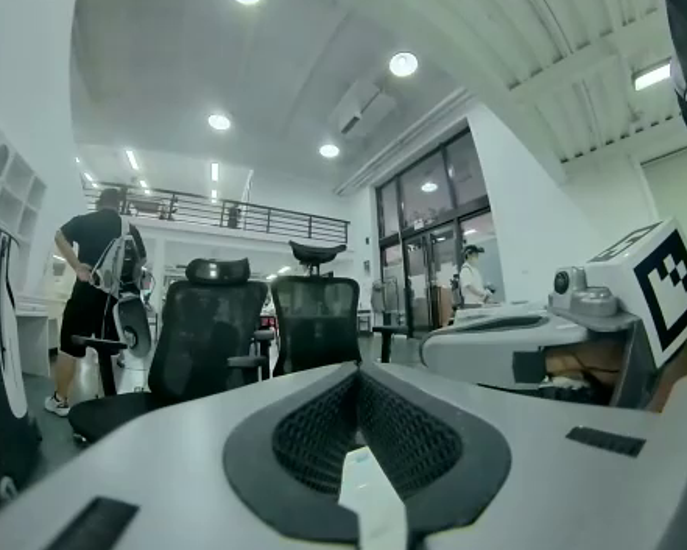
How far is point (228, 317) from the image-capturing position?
1082 mm

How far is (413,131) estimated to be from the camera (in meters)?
4.720

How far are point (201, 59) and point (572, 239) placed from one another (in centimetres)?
751.6

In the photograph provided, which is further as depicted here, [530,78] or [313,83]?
[313,83]

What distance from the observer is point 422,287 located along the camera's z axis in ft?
17.711

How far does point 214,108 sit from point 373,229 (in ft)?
17.840

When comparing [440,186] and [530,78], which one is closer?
[530,78]

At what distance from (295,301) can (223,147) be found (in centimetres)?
670.1

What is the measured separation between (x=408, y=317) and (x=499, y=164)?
3.950 metres

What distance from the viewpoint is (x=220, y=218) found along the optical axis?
5.899 meters

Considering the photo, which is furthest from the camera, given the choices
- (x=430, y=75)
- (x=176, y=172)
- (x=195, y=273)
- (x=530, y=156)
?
(x=176, y=172)

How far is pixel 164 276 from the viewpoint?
193.91 inches

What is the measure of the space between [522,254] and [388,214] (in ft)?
13.403

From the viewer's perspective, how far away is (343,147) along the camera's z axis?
6.283 meters

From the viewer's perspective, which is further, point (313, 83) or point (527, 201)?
point (313, 83)

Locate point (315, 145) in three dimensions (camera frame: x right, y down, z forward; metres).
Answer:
(-0.847, -3.751, 6.192)

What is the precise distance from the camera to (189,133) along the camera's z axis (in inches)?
200.99

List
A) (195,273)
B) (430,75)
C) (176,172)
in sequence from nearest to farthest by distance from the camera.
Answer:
(195,273) → (430,75) → (176,172)

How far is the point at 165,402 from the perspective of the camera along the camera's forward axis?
2.803ft

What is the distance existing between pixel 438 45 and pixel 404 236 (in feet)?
16.437

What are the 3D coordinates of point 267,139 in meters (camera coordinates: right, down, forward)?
(-2.195, -3.784, 5.820)

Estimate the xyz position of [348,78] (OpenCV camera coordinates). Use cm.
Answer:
(6.2, -431.1, 414.5)

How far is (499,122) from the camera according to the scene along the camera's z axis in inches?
128.02
